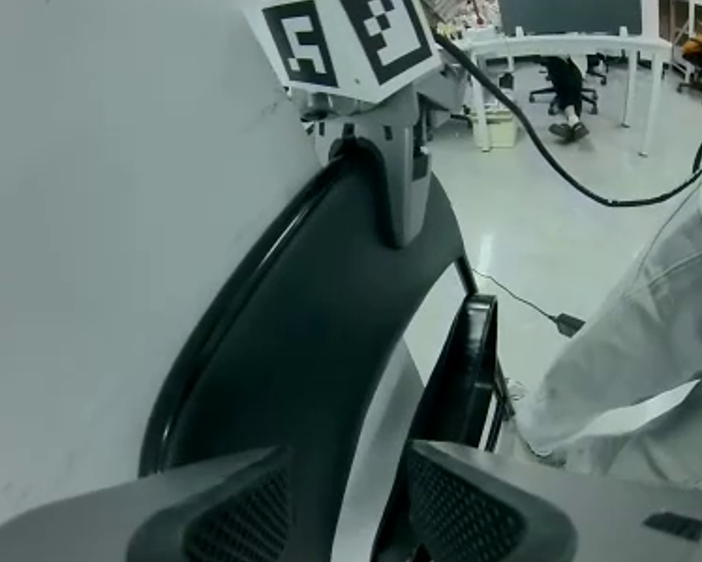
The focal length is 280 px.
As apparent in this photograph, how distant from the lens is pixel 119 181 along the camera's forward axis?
0.350 ft

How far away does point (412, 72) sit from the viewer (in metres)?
0.143

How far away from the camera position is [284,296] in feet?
0.564

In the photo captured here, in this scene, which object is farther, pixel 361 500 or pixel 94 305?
pixel 361 500

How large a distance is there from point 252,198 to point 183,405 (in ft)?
0.401

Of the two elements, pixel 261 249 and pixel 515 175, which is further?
pixel 515 175

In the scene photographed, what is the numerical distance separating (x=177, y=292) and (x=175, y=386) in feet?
0.162

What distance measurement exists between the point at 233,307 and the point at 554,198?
1.767m

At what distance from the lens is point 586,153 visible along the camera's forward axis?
4.790 ft

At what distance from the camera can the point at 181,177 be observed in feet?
0.427

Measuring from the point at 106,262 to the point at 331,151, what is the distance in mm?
182

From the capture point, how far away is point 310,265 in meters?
0.185

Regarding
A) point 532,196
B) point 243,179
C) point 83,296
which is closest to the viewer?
point 83,296

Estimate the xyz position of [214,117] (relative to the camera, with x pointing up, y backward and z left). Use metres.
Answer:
(0.092, -0.139, 0.075)

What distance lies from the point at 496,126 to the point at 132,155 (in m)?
2.199

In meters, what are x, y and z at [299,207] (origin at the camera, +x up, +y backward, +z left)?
(0.048, -0.181, 0.033)

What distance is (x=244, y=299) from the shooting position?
15.2 centimetres

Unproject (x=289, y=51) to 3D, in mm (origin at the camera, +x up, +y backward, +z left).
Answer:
(142, -150, 37)

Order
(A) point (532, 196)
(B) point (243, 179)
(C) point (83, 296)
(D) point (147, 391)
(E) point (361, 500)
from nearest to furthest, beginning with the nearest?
(C) point (83, 296) → (D) point (147, 391) → (B) point (243, 179) → (E) point (361, 500) → (A) point (532, 196)

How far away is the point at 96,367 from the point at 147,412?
0.036 meters

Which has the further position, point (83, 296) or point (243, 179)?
point (243, 179)

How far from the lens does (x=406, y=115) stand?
16.9cm

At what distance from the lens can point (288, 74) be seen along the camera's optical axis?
0.544 ft
